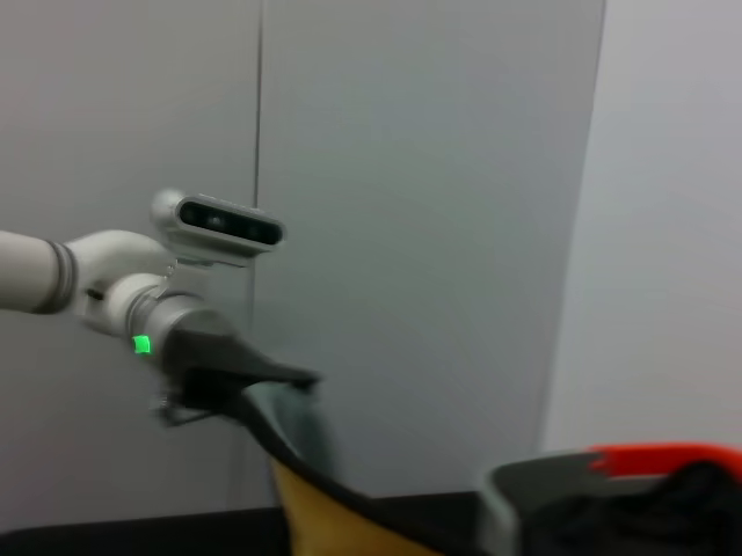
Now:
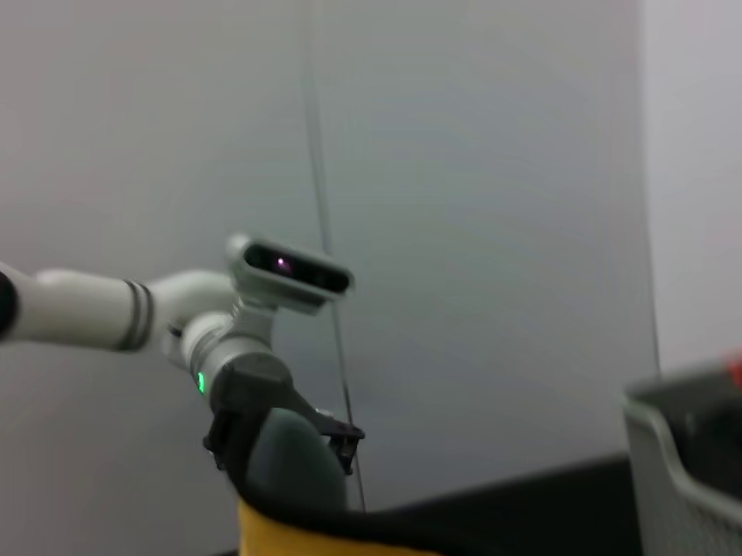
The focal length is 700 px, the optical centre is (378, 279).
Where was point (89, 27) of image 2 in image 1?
out of view
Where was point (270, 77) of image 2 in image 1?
[234, 70]
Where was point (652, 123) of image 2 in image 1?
[596, 189]
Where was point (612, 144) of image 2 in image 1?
[556, 200]
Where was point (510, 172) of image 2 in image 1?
[454, 209]
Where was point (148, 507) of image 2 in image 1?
[31, 472]
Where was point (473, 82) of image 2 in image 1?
[436, 116]
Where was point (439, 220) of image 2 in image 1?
[376, 243]
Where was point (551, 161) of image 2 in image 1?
[495, 206]
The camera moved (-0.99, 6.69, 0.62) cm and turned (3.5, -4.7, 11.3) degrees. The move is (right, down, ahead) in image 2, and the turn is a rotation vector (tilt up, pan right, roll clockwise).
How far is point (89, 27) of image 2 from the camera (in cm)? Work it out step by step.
Match in image 1: out of view, so can't triangulate
Estimated depth ≈ 66.5 cm
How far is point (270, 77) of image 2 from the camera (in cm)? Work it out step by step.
Match in image 1: (234, 70)
Lens distortion: small
With the camera's turn undone = (234, 70) rotated by (-3.5, 4.7, -11.3) degrees = (262, 144)
Disparity in y = 144 − 77 = 67 px
Pixels from centre = 144 − 279 = -135 px
Depth = (focal length × move down − pixels from centre × move ahead) / disparity = (700 × 6.69 − (-135) × 0.62) / 67 = (4683 − (-83.7)) / 67 = 4766.7 / 67 = 71.1 cm
